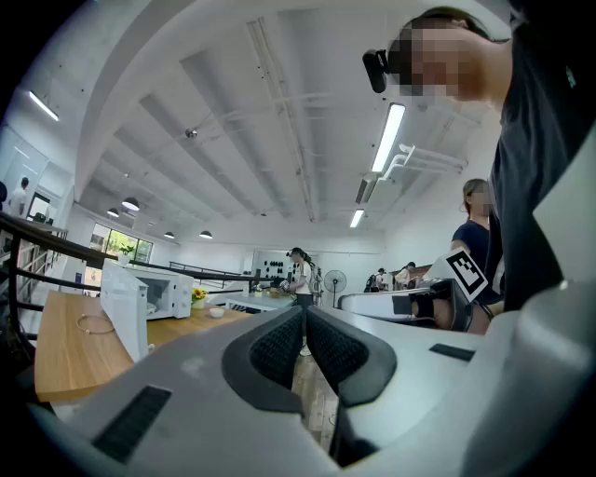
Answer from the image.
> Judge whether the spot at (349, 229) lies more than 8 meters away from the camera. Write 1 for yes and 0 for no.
0
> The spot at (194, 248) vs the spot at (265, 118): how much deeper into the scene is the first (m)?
3.61 meters
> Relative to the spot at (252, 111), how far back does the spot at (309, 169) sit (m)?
1.13 meters
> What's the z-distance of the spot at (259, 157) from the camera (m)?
2.97 meters
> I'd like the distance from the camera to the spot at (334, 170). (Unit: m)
2.98 meters
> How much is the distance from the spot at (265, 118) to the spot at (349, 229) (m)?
4.51 meters
